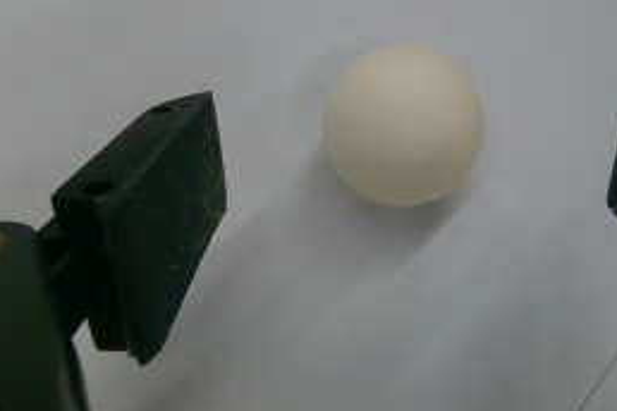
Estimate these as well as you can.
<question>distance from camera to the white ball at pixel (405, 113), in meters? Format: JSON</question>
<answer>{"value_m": 0.116}</answer>
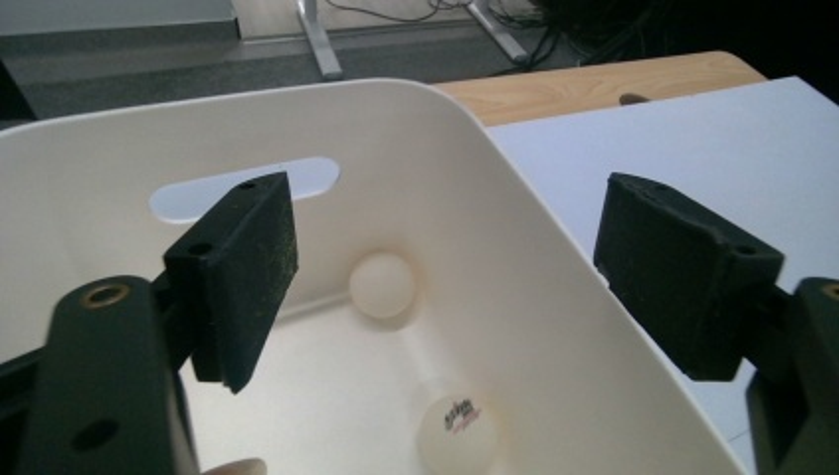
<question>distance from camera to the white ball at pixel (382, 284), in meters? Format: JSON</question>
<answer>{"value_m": 0.274}</answer>
